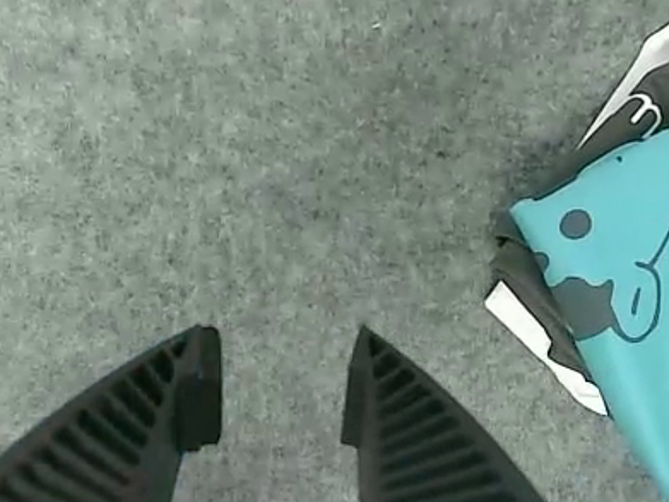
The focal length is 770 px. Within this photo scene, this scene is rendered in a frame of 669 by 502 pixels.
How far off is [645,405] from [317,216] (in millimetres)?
129

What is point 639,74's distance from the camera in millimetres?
316

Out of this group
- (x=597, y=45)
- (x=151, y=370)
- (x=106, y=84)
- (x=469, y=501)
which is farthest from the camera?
(x=597, y=45)

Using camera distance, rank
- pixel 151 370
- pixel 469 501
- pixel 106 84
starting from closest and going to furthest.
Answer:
pixel 469 501 → pixel 151 370 → pixel 106 84

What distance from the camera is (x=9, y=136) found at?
0.259 meters

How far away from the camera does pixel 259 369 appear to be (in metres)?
0.286

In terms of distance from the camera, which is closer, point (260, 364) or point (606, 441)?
point (260, 364)

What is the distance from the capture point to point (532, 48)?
1.018 ft

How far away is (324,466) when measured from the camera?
0.294 m

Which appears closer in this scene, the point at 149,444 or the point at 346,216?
the point at 149,444

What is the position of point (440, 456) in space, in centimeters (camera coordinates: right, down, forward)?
(1.4, 2.7, 10.3)

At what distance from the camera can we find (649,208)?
0.898ft

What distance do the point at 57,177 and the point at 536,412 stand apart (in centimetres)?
20.6

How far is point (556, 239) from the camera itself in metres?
0.265

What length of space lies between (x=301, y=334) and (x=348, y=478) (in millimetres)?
58

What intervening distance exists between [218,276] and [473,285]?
101mm

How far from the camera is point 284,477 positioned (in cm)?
29.0

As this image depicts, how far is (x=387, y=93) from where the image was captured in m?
0.295

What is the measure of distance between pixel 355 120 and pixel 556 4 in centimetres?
9.6

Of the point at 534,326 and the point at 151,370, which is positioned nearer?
the point at 151,370

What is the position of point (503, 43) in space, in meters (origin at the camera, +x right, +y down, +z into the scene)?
(0.066, -0.081, 0.307)

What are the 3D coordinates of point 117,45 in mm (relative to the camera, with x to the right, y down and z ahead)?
(-77, -73, 267)

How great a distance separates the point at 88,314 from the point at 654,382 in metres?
0.195
